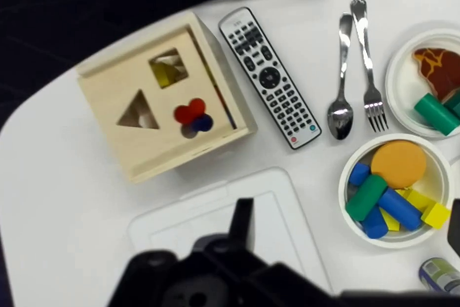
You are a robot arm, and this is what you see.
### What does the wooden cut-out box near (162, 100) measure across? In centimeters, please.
15cm

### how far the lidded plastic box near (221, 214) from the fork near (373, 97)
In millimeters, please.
277mm

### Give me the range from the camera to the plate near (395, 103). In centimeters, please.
51cm

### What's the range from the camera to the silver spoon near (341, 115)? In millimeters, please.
515mm

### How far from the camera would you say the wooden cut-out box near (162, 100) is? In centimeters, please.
40cm

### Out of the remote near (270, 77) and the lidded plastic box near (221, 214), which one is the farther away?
The remote

